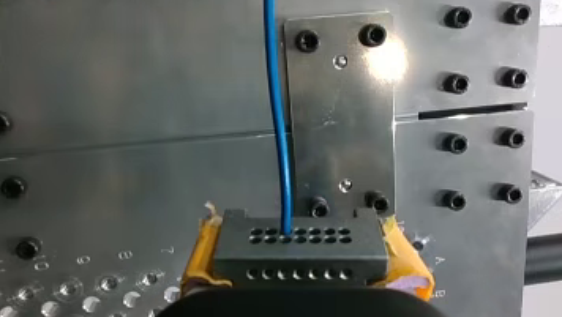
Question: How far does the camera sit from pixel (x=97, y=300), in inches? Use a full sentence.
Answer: Pixel (x=97, y=300) lies at roughly 9.4 in from the camera.

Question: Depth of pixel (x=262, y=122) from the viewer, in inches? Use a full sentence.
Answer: The distance from the camera to pixel (x=262, y=122) is 8.9 in.

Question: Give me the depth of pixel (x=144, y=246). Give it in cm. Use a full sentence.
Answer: The estimated depth of pixel (x=144, y=246) from the camera is 23.5 cm.

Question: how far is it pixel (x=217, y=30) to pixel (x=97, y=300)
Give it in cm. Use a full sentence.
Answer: In the real scene, pixel (x=217, y=30) and pixel (x=97, y=300) are separated by 14.5 cm, point to point.

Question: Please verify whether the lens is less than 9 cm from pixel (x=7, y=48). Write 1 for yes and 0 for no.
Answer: 0

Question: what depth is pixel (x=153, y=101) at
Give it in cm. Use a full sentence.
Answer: The camera sees pixel (x=153, y=101) at a depth of 21.9 cm.

